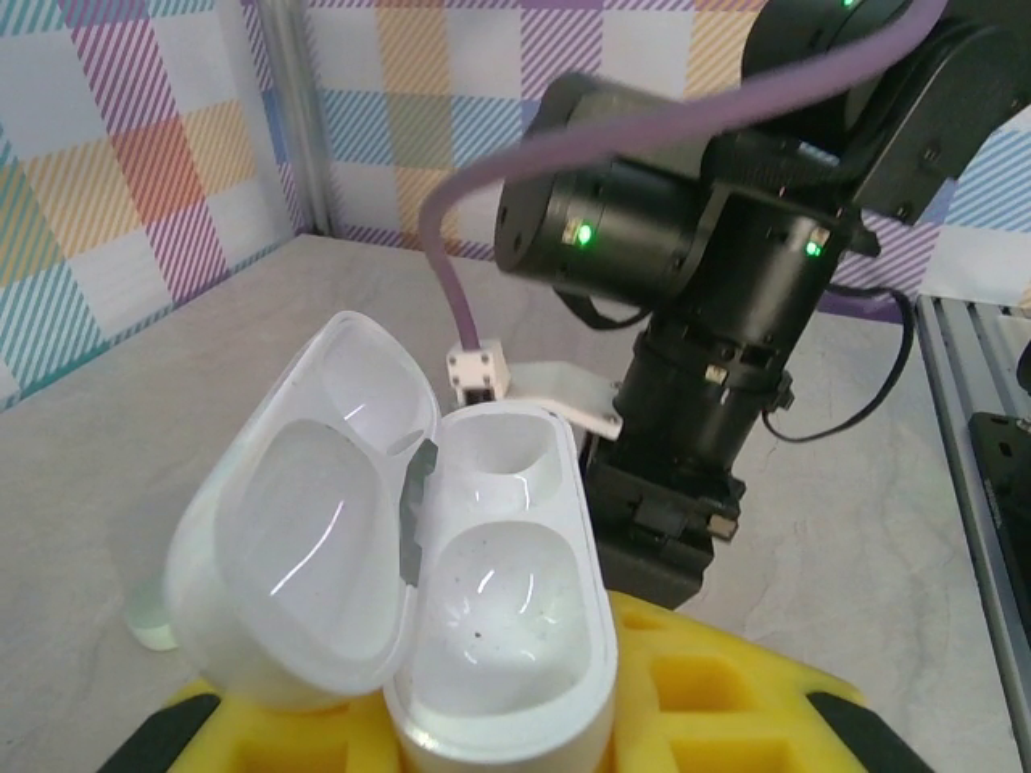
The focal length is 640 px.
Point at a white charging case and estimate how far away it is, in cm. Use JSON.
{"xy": [371, 543], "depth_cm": 6.4}
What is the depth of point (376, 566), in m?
0.06
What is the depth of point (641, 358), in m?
0.25
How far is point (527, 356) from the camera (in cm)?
56.8
